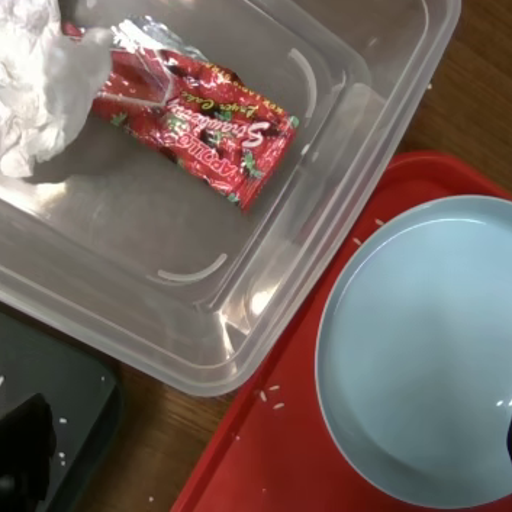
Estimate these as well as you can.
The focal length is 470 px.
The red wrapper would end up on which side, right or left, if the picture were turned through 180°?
right
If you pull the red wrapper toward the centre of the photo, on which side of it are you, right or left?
right
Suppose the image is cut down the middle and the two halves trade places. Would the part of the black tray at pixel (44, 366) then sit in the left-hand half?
no
